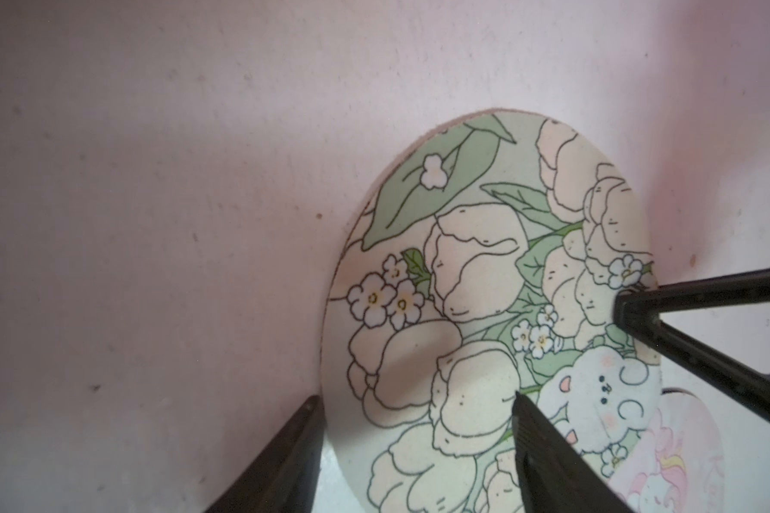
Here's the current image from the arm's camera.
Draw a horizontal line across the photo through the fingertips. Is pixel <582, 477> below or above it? Below.
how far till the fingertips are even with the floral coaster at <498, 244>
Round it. 4 cm.
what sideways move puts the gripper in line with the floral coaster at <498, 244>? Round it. Right: 3 cm.
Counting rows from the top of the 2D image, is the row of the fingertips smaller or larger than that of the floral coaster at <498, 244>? Larger.
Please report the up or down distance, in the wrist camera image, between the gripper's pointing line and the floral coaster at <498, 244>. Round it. Up: 4 cm.
